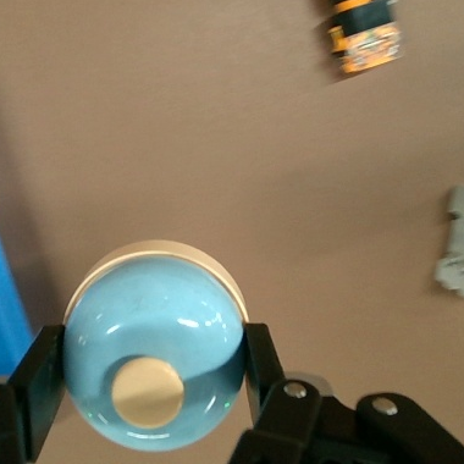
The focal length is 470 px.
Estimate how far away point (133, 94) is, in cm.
31.8
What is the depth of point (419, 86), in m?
0.337
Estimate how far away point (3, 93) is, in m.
0.309
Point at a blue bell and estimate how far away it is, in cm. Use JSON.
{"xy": [154, 360], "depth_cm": 12.6}
